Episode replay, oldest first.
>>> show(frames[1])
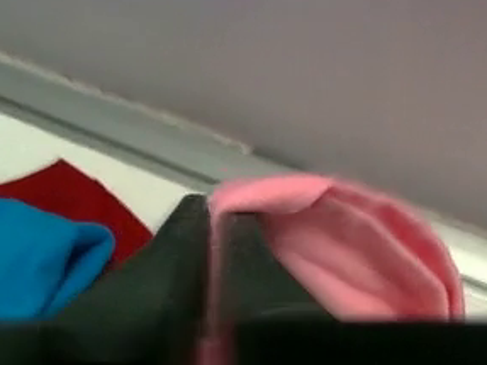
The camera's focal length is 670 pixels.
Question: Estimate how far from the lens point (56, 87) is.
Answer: About 39.5 centimeters.

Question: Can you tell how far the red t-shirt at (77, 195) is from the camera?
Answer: It's 31.6 centimeters away.

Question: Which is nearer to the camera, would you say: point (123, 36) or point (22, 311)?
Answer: The closer one is point (22, 311).

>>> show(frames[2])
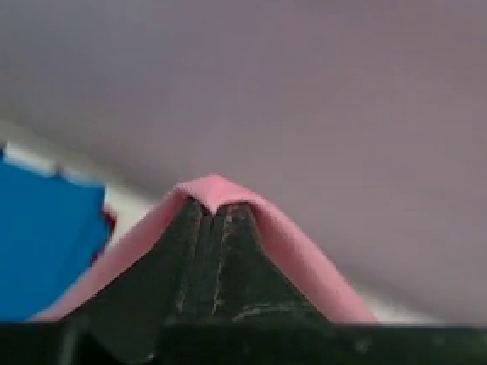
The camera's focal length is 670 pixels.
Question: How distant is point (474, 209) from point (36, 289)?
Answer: I'd say 46.6 centimeters.

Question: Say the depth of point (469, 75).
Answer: Around 63.1 centimeters.

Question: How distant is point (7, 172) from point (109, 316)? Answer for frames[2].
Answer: 64.8 centimeters or so.

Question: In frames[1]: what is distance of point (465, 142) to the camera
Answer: 25.8 centimeters.

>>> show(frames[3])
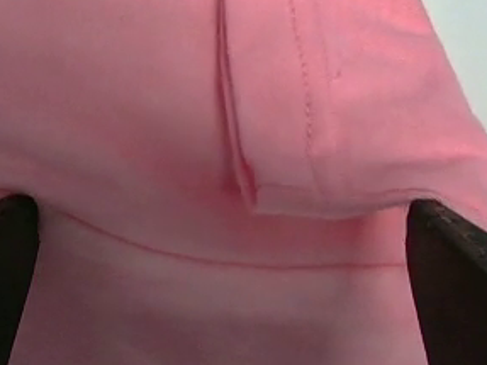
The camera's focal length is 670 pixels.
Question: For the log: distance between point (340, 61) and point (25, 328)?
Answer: That's roughly 9.2 centimeters.

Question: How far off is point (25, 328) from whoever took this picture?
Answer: About 15.1 centimeters.

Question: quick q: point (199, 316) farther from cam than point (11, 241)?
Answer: yes

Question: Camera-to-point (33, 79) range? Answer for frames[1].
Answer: The depth is 40.1 centimeters.

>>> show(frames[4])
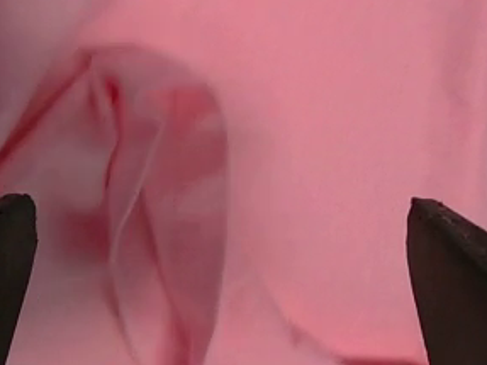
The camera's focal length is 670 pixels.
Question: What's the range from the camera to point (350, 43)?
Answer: Its depth is about 24.1 centimeters.

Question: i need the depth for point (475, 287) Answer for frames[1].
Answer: Looks like 29.5 centimeters.

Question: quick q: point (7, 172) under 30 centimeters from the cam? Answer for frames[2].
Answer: no

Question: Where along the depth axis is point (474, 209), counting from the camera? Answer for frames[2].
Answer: The camera is 73.9 centimeters from point (474, 209).

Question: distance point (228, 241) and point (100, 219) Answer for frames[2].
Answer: Straight line: 61.0 centimeters.

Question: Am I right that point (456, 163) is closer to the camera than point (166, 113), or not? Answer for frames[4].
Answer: no

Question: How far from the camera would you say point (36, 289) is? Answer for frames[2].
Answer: That's 61.8 centimeters.

